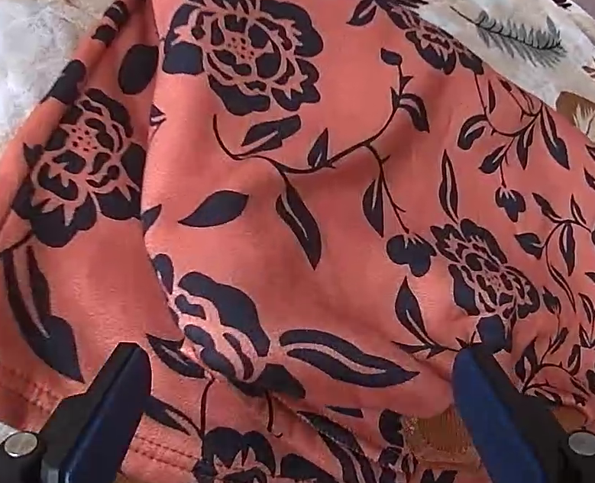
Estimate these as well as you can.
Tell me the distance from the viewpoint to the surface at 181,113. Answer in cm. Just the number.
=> 16.0
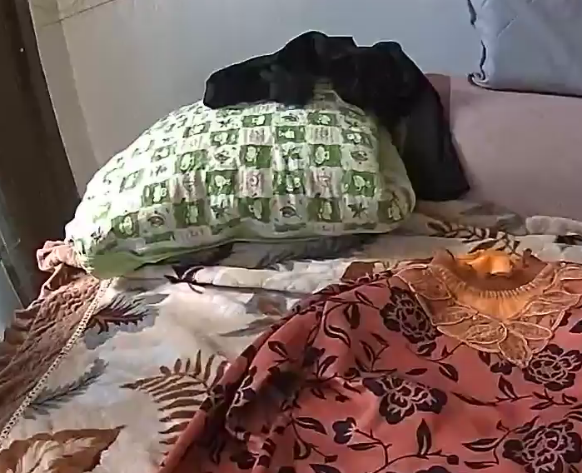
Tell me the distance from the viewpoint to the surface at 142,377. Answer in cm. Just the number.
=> 56.8
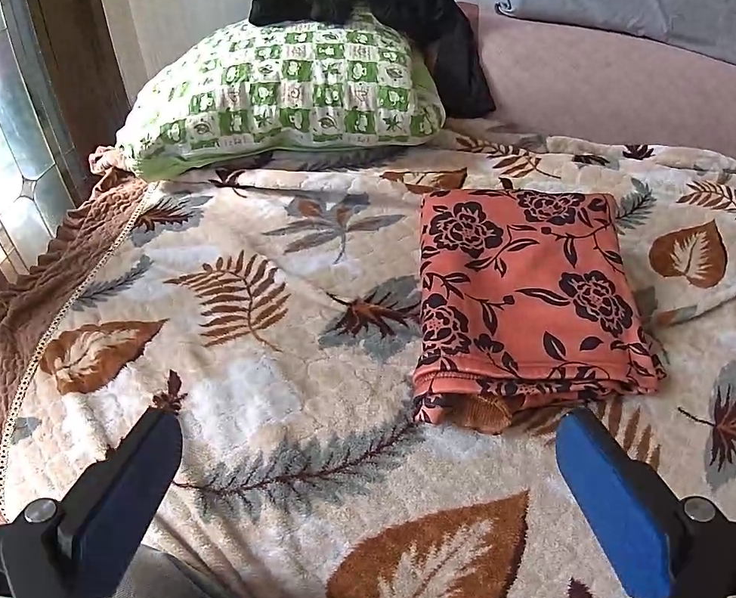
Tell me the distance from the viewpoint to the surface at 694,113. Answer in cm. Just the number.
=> 63.5
